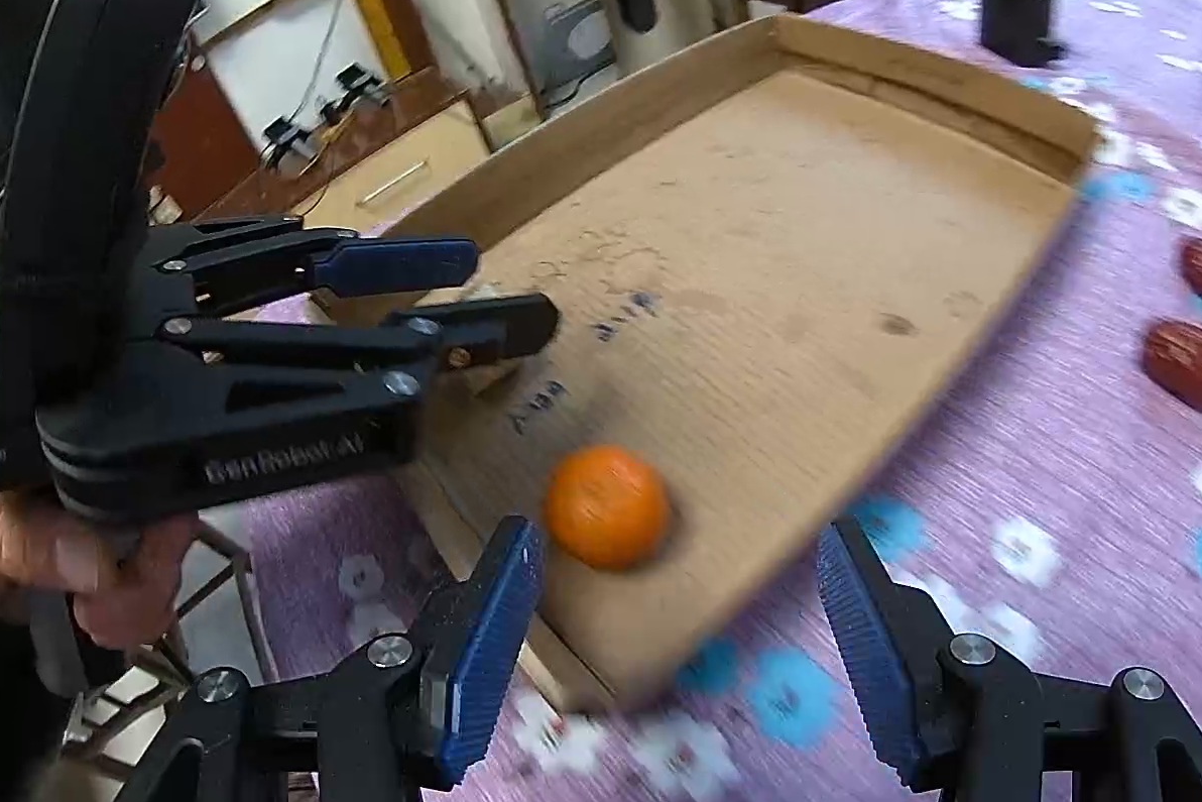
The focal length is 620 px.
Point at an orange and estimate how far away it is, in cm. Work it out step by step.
Position in the image: (606, 510)
Opposite edges: (551, 479), (663, 535)
Size in pixels = sqrt((663 - 551)^2 + (535 - 479)^2) = 125 px
True size: about 3.5 cm
Distance = focal length * true size / size in pixels = 620 * 3.5 / 125 = 17.4 cm
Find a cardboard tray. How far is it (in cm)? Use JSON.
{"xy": [773, 237], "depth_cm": 25.1}
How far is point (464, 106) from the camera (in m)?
1.569
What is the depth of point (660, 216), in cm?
27.0
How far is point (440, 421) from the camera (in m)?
0.220
